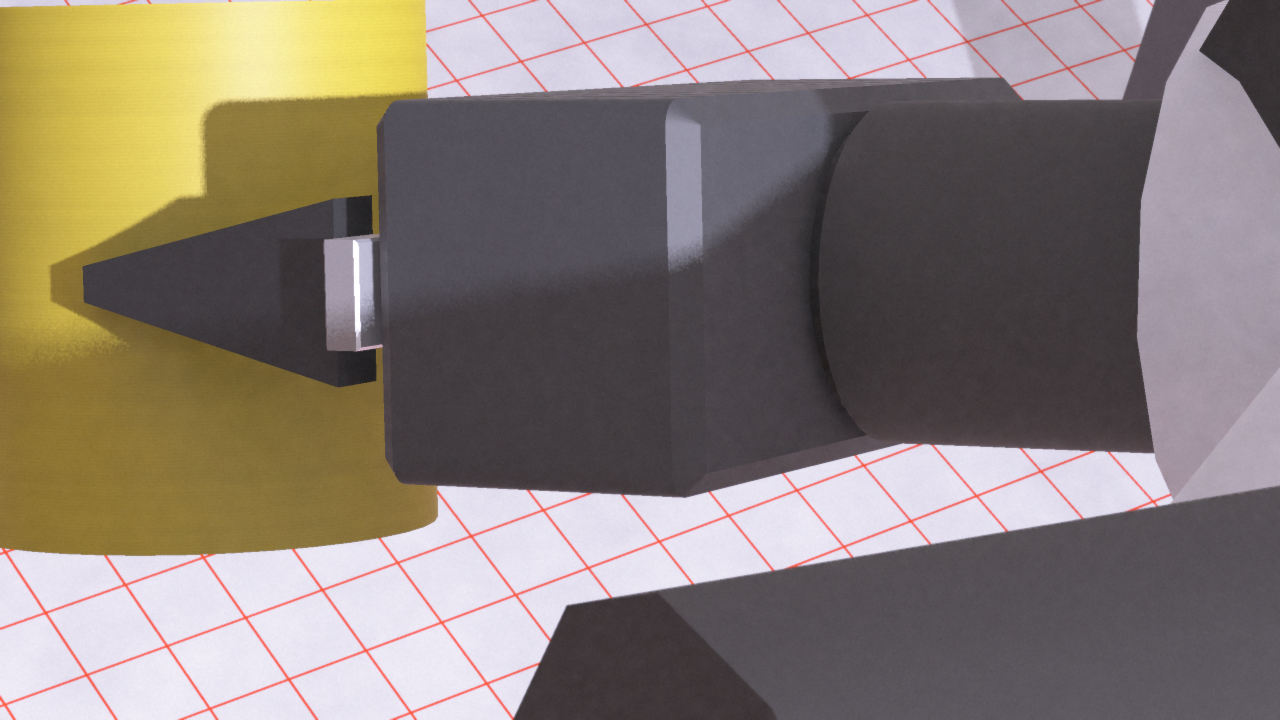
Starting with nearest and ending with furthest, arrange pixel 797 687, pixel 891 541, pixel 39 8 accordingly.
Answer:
pixel 797 687 → pixel 39 8 → pixel 891 541

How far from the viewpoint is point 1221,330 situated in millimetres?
531

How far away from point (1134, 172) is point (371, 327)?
4.42 inches

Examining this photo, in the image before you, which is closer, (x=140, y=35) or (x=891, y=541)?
(x=140, y=35)

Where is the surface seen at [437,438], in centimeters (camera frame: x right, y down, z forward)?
(-2.9, 1.1, 57.1)

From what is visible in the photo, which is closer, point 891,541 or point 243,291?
point 243,291

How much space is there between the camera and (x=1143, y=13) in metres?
2.50

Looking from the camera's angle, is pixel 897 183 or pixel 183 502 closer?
pixel 897 183

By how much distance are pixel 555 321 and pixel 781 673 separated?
24.1 cm

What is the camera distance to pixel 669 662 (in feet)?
1.10

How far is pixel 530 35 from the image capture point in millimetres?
2389

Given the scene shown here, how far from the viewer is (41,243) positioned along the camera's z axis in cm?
61.7

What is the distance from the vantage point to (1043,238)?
560mm

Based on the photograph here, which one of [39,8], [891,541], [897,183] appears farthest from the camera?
[891,541]

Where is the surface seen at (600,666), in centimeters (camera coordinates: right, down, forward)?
(-0.4, 2.7, 35.3)

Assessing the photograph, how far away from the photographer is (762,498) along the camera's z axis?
7.041ft

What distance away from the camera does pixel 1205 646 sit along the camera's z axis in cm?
32.9

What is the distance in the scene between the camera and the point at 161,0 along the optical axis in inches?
92.78

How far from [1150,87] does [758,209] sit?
159.4 centimetres

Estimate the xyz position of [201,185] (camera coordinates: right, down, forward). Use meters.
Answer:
(-0.068, -0.027, 0.611)

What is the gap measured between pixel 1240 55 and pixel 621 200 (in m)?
0.09

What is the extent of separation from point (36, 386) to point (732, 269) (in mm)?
124

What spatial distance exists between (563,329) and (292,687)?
4.786 feet
